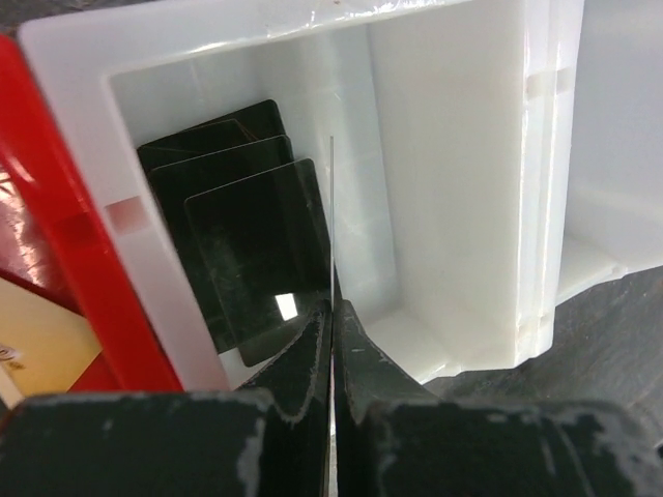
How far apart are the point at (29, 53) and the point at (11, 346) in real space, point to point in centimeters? 12.2
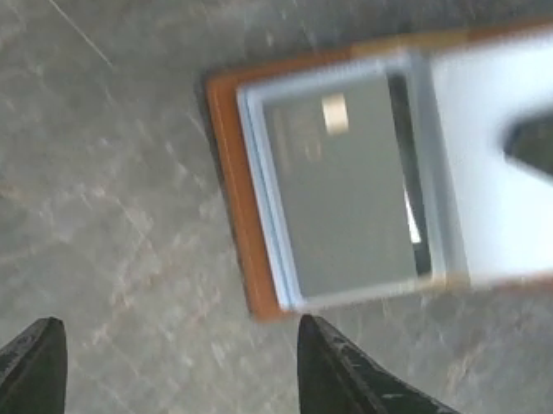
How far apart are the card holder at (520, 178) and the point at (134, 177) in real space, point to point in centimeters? 14.4
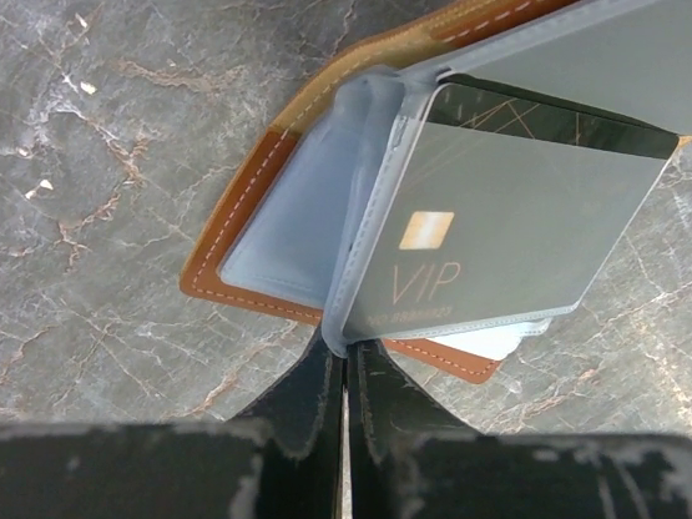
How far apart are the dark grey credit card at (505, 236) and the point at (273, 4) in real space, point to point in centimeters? 7.8
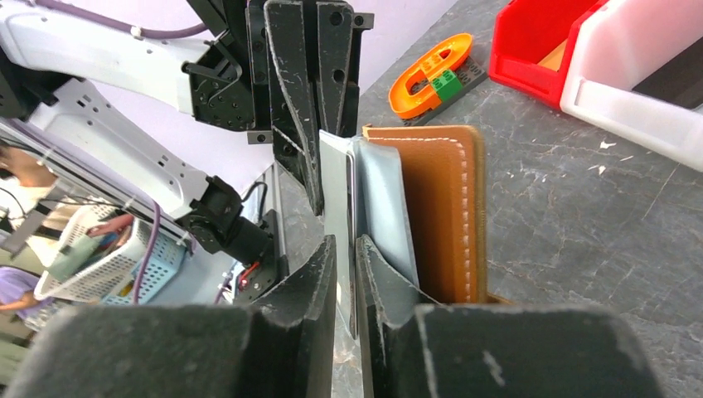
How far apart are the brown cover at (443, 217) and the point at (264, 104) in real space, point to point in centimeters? 17.6
